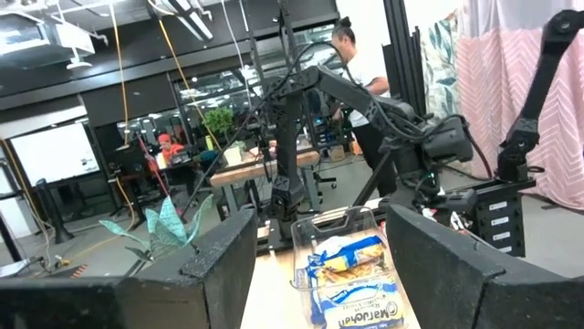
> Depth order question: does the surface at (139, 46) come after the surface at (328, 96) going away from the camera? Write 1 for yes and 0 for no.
1
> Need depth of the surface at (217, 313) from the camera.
Close to 0.2 feet.
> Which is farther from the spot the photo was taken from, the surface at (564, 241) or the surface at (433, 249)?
The more distant is the surface at (564, 241).
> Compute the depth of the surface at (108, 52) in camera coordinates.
I'd estimate 14.5 feet.
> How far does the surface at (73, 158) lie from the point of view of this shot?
That's 14.6 feet.
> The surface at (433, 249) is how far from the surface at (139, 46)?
About 17.4 feet, straight-line.
